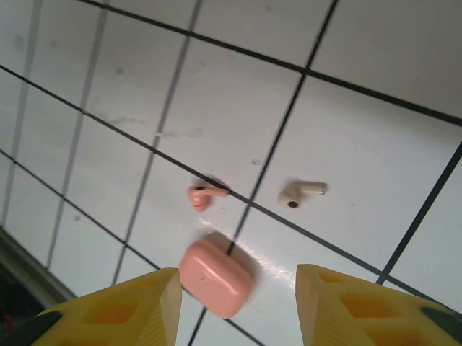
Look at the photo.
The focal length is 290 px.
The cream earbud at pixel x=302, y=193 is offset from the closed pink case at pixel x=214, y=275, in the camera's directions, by 6.2 cm right, 6.2 cm up and 1.5 cm back.
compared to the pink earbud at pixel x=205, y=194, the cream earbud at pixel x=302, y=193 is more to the right in this shot.
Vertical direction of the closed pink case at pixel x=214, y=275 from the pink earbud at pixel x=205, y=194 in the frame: down
